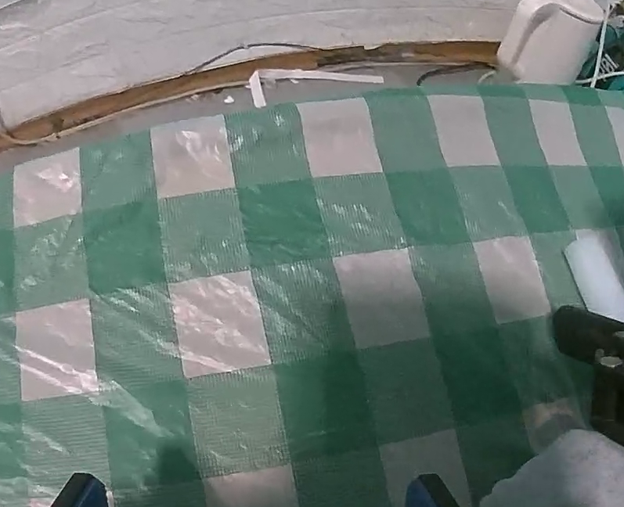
Out of the point at [578, 228] and the point at [621, 97], which is closer in? the point at [578, 228]
What distance separates the point at [548, 262] from the point at [493, 190]? 0.039 m
Identify the one closer to the camera: the point at [617, 226] or the point at [343, 346]. the point at [343, 346]
Is the point at [548, 262] out past 0.099 m from the camera? yes
Depth reading at the point at [309, 445]? 0.147 m
Estimate how far the point at [578, 228] lies from the point at [617, 226] in the physical scene. 0.029 m
Next, the distance between the point at [343, 346] and the point at [621, 97]. 0.236 m
